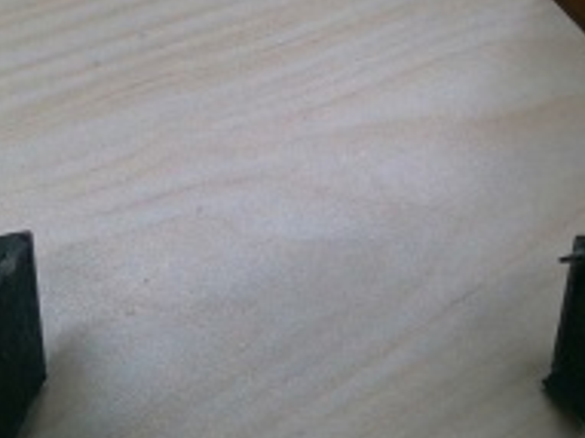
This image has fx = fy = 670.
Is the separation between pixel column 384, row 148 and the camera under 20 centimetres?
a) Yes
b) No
a) Yes
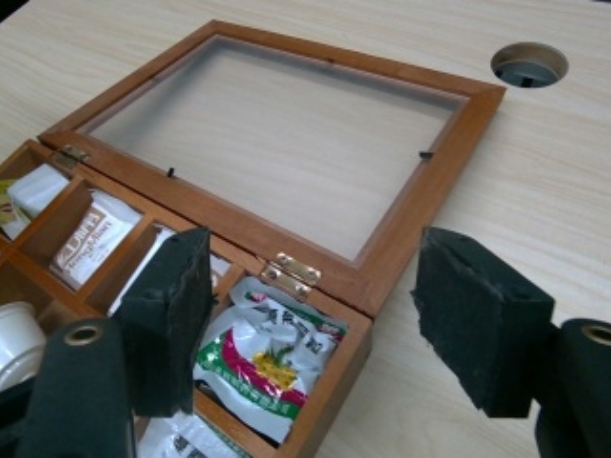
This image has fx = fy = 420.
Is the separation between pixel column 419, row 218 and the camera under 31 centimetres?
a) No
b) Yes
b) Yes
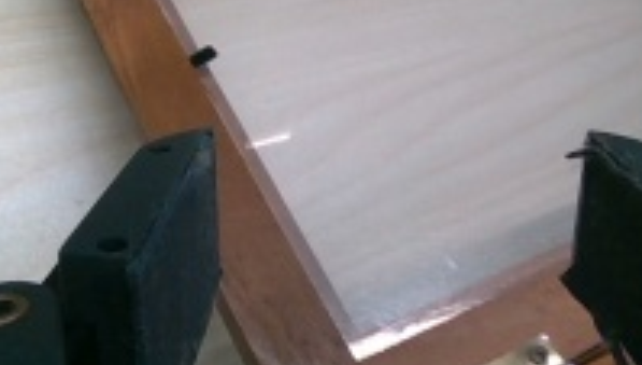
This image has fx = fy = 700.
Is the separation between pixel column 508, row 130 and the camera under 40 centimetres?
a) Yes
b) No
a) Yes
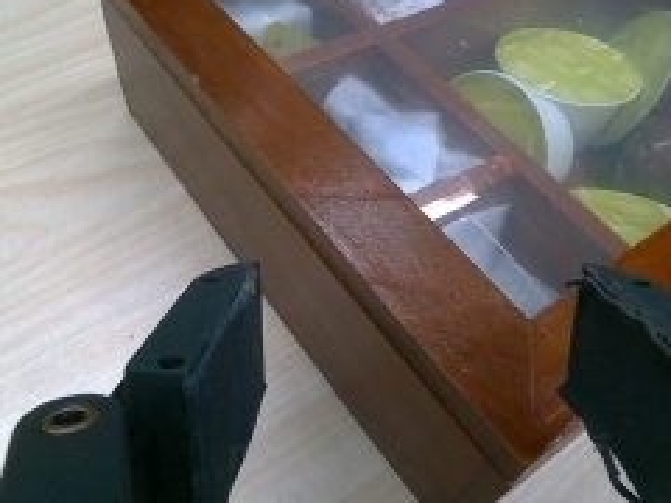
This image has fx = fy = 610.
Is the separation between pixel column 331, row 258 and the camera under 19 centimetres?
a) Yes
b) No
a) Yes
